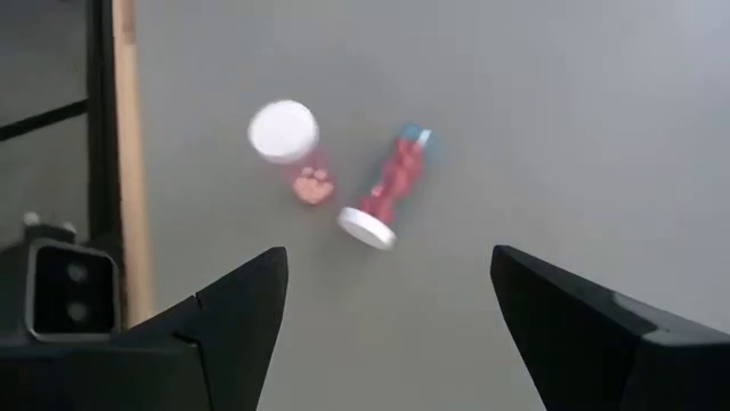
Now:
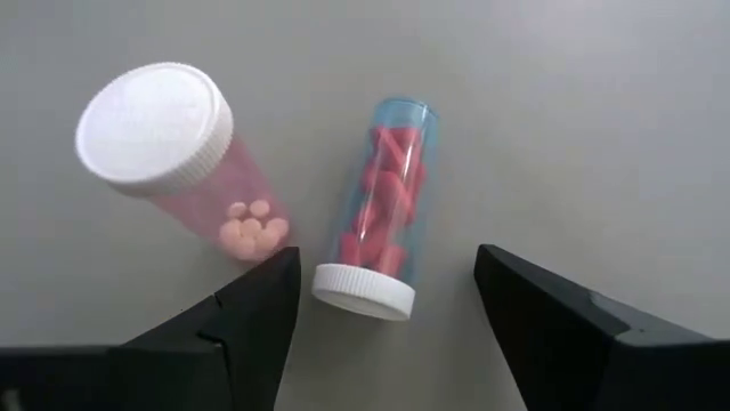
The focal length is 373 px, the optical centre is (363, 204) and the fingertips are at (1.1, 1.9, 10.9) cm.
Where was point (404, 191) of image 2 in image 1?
[404, 178]
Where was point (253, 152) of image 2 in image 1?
[323, 139]
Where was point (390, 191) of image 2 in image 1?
[395, 177]
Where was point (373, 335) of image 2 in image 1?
[368, 254]
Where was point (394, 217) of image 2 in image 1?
[393, 192]
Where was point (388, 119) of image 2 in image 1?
[406, 135]
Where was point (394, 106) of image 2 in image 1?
[411, 128]
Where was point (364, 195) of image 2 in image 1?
[380, 177]
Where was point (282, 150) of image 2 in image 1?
[340, 141]
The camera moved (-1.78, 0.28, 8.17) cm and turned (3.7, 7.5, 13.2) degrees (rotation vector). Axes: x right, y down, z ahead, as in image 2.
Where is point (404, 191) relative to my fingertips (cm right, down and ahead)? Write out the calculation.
Same point in image 1: (404, 178)
Lens distortion: small
Corrected for the turn = (404, 178) rotated by (-3.7, -7.5, -13.2) degrees = (351, 199)
Shift in x = 351 − 404 = -53 px
Pixels from centre = 351 − 363 = -12 px
Depth = (focal length × move right − pixels from centre × move ahead) ÷ shift = (373 × (-1.78) − (-12) × 8.17) ÷ (-53) = (-663.94 − (-98.04)) ÷ (-53) = -565.9 ÷ (-53) = 10.7 cm
Right of the camera = (x − centre x) × depth ÷ focal length = (404 − 363) × 10.7 ÷ 373 = 1.2 cm
Down from the camera = (y − centre y) × depth ÷ focal length = (191 − 204) × 10.7 ÷ 373 = -0.4 cm
From the fingertips = (right, down, depth) − fingertips = (1.2, -0.4, 10.7) − (1.1, 1.9, 10.9) = (0.1, -2.3, -0.2) cm
If I closed now, would that point be between the fingertips? no
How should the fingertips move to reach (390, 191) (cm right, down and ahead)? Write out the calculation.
Same point in image 1: (395, 177)
Lens distortion: small
Corrected for the turn = (395, 177) rotated by (-3.7, -7.5, -13.2) degrees = (342, 200)
Shift in x = 342 − 390 = -48 px
Pixels from centre = 342 − 363 = -21 px
Depth = (focal length × move right − pixels from centre × move ahead) ÷ shift = (373 × (-1.78) − (-21) × 8.17) ÷ (-48) = (-663.94 − (-171.57)) ÷ (-48) = -492.37 ÷ (-48) = 10.3 cm
Right of the camera = (x − centre x) × depth ÷ focal length = (390 − 363) × 10.3 ÷ 373 = 0.7 cm
Down from the camera = (y − centre y) × depth ÷ focal length = (191 − 204) × 10.3 ÷ 373 = -0.4 cm
From the fingertips = (right, down, depth) − fingertips = (0.7, -0.4, 10.3) − (1.1, 1.9, 10.9) = (-0.4, -2.3, -0.6) cm
If I closed now, would that point be between the fingertips? no
